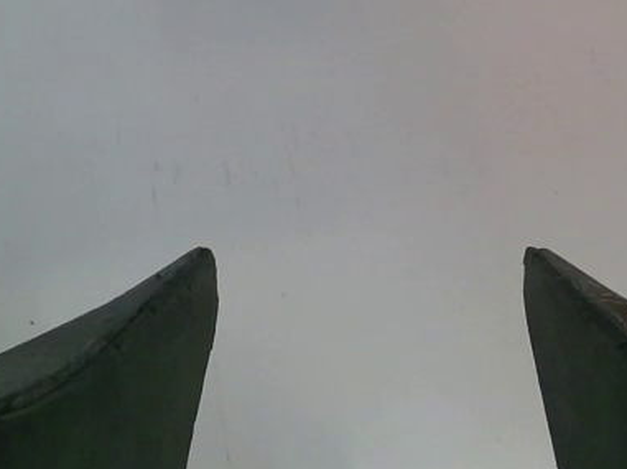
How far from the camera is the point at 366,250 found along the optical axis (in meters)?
0.394

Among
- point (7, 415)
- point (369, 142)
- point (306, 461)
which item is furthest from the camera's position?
point (369, 142)

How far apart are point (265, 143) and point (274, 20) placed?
8.8 cm

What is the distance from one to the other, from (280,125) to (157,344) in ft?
1.031

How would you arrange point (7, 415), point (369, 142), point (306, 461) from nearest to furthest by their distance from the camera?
point (7, 415)
point (306, 461)
point (369, 142)

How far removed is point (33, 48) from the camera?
17.57 inches

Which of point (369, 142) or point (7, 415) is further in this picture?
point (369, 142)

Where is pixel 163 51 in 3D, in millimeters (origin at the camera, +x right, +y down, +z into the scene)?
(-100, -123, 434)

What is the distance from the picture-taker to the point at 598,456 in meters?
0.100

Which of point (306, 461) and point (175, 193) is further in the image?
point (175, 193)

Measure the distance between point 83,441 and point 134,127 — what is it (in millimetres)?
364

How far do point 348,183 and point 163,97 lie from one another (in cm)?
13.6

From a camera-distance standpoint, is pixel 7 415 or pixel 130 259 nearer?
pixel 7 415

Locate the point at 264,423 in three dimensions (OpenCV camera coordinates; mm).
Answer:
(-27, 109, 384)

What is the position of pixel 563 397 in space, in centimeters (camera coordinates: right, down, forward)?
(4.7, 3.1, 11.8)

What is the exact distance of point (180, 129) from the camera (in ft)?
1.387

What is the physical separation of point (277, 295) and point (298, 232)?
4.0 centimetres

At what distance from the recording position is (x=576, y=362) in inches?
4.30

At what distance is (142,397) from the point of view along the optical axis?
107 millimetres

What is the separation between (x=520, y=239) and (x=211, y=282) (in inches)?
10.94

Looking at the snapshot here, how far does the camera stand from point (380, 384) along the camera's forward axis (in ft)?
1.244

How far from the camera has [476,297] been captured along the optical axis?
1.248 feet

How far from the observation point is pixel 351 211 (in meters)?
0.399
